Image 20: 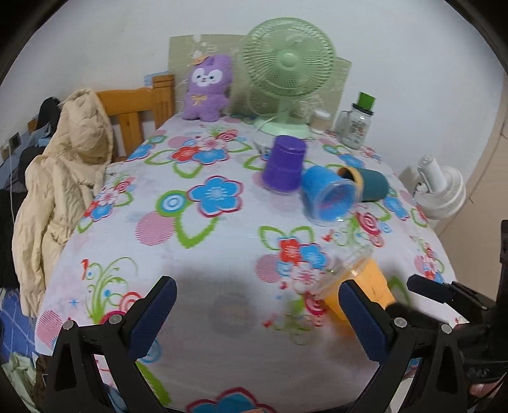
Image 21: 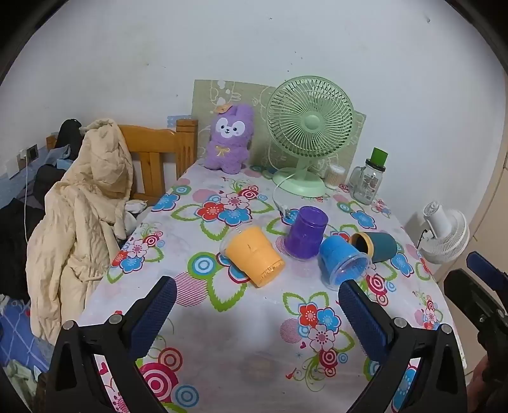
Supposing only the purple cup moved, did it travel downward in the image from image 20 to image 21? Yes
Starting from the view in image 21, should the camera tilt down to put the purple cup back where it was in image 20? Yes
